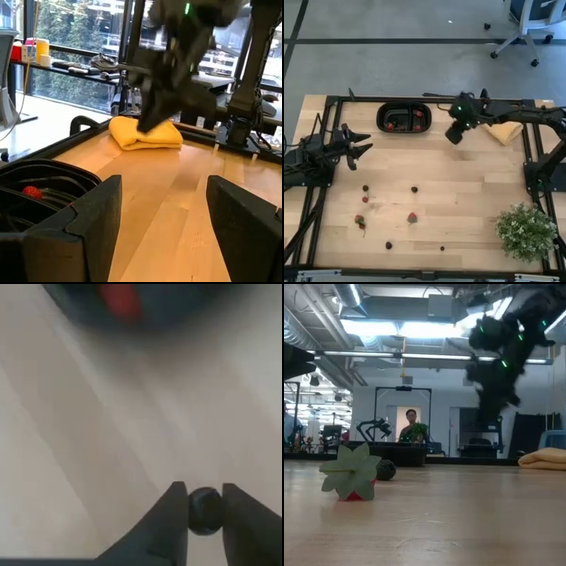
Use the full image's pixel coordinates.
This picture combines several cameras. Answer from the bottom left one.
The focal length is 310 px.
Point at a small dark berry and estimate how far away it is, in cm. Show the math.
Position in the image: (204, 510)
Edges: (205, 487), (205, 535)
Apparent span = 535 - 487 = 48 px
Physical span ~ 1.5 cm
Depth = focal length * physical span / apparent span = 310 * 1.5 / 48 = 9.7 cm
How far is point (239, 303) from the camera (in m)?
0.222
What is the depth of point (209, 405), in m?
0.211
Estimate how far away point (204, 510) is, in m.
0.097
